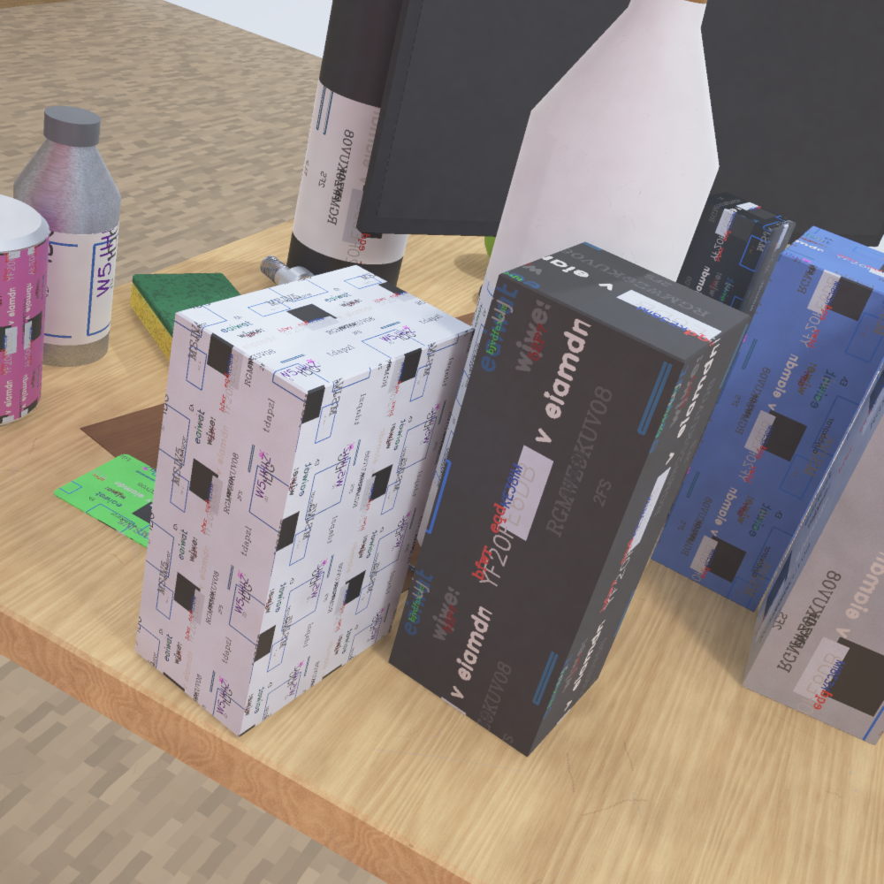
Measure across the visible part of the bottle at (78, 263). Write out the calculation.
Real size ≈ 15.1 cm
Opposite edges: (51, 107), (96, 360)
Apparent size = sqrt((96 - 51)^2 + (360 - 107)^2) = 257 px
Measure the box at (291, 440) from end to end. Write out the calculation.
Real size ≈ 19.2 cm
Opposite edges: (214, 716), (339, 270)
Apparent size = sqrt((339 - 214)^2 + (716 - 270)^2) = 463 px
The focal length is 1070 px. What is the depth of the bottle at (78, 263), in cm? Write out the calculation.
Depth = focal length * real size / apparent size = 1070 * 15.1 / 257 = 62.9 cm
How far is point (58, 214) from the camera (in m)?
0.597
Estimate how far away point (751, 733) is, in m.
0.516
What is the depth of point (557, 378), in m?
0.397
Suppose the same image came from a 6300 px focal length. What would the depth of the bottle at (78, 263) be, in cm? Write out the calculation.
Depth = focal length * real size / apparent size = 6300 * 15.1 / 257 = 370.2 cm
